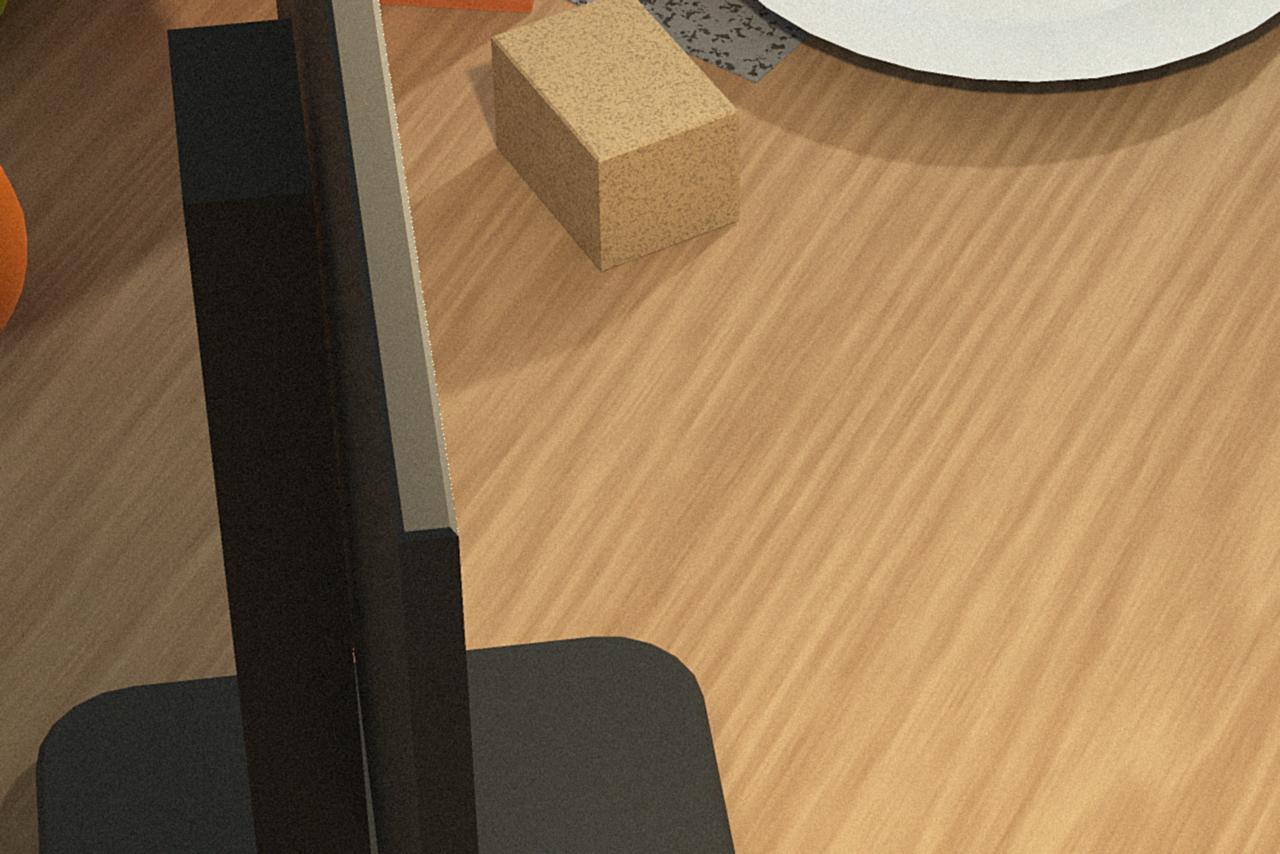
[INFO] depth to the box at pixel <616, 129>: 1.224 m.
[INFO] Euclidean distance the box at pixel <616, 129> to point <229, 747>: 0.229 m.
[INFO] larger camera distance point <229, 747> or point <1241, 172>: Point <1241, 172>.
